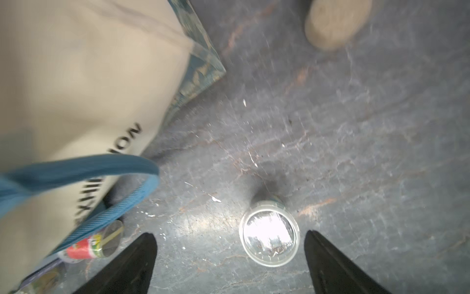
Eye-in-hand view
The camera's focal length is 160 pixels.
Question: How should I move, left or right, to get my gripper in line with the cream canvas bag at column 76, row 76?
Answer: Looks like left.

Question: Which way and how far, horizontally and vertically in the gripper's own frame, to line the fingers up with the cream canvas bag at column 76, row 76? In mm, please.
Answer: You'd move 93 mm to the left and 79 mm up.

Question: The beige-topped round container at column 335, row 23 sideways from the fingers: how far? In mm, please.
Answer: 119 mm to the right, more or less.

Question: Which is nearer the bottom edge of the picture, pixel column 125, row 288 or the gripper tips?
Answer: Pixel column 125, row 288 is closer to the bottom edge than the gripper tips.

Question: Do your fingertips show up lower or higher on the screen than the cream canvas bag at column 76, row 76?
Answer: In the image, the fingertips appear lower than the cream canvas bag at column 76, row 76.

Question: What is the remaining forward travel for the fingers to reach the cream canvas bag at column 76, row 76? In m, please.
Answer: Around 0.042 m forward.

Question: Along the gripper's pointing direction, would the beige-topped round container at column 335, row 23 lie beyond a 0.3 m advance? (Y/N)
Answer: N

